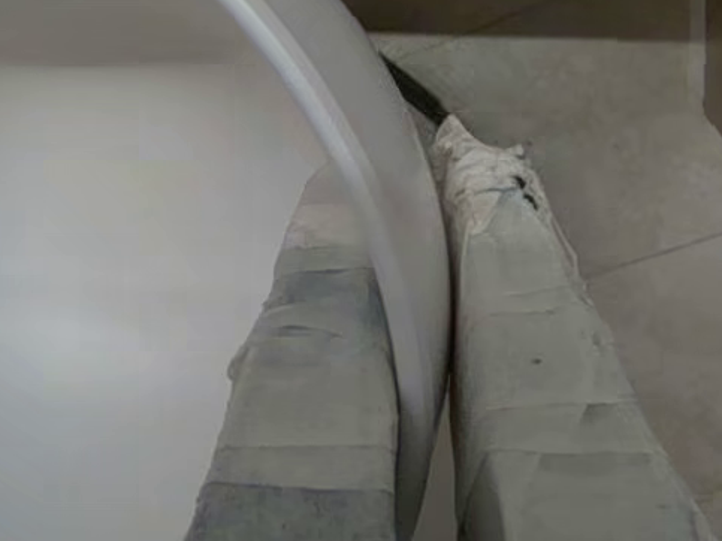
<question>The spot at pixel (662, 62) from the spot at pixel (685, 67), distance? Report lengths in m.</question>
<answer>0.026 m</answer>
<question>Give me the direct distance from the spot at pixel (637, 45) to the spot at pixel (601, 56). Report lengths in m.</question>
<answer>0.041 m</answer>
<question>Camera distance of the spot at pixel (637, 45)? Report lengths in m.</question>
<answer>1.110 m</answer>
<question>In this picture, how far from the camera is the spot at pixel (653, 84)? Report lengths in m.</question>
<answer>1.122 m</answer>
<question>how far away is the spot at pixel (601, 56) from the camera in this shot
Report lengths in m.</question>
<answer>1.120 m</answer>
